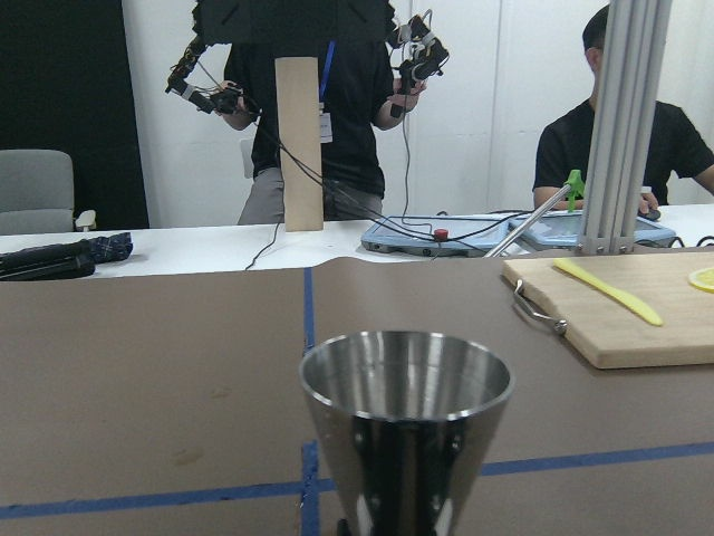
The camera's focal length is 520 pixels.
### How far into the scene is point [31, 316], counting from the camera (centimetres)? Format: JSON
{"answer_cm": 57.7}

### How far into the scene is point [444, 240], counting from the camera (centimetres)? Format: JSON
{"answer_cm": 107.9}

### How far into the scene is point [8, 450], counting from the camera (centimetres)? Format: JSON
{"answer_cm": 35.2}

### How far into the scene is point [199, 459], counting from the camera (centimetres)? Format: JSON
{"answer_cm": 34.2}

